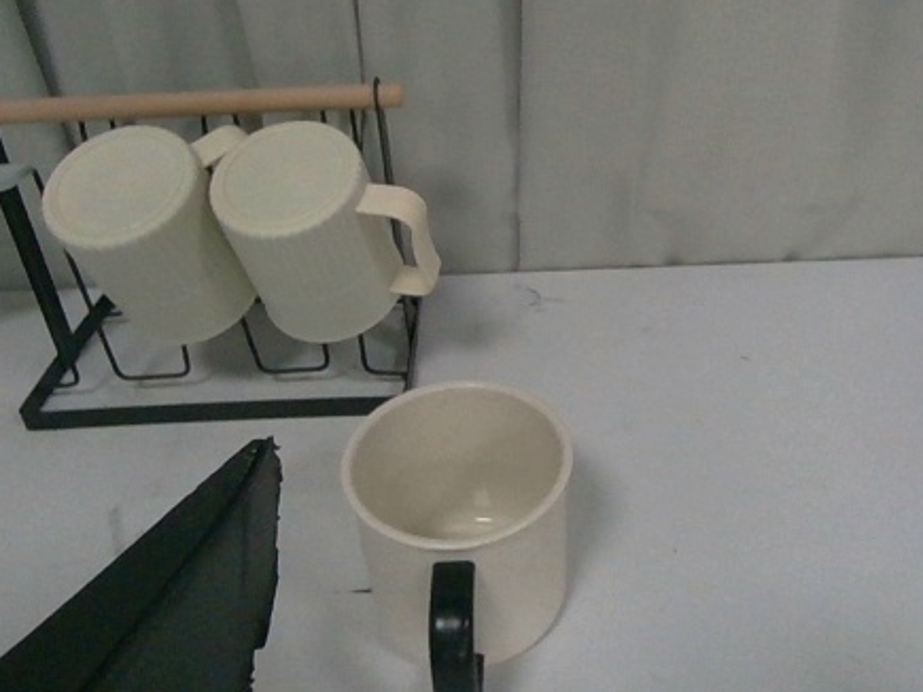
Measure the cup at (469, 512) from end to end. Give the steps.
True span: about 11.7 cm
Edge pixels: (435, 386), (508, 656)
Span in pixels = sqrt((508 - 435)^2 + (656 - 386)^2) = 280 px
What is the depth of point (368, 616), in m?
0.377
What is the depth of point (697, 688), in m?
0.343
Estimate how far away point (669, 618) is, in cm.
37.2
